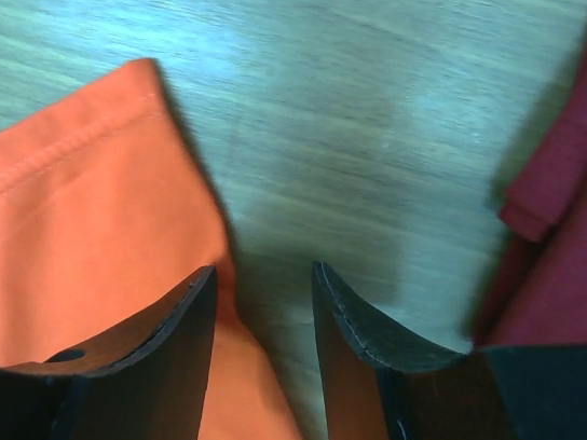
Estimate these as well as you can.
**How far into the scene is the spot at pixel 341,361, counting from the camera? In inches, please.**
3.2

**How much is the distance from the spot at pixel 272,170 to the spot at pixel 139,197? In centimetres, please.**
5.0

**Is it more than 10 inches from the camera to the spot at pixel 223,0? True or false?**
false

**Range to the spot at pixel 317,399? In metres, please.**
0.177

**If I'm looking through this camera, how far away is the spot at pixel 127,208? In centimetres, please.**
15.6

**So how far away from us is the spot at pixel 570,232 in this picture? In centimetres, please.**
11.8

